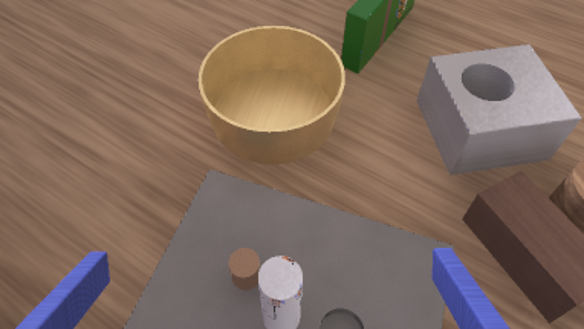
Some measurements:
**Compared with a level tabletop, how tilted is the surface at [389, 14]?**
90 degrees

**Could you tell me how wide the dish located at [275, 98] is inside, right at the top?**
0.082 m

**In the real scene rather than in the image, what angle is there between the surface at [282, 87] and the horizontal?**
0 degrees

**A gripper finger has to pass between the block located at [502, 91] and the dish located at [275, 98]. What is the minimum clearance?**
0.052 m

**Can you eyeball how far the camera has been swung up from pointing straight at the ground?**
34 degrees

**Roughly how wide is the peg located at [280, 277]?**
0.017 m

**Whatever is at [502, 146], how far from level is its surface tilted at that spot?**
90 degrees

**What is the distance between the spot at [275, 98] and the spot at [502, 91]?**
0.139 m

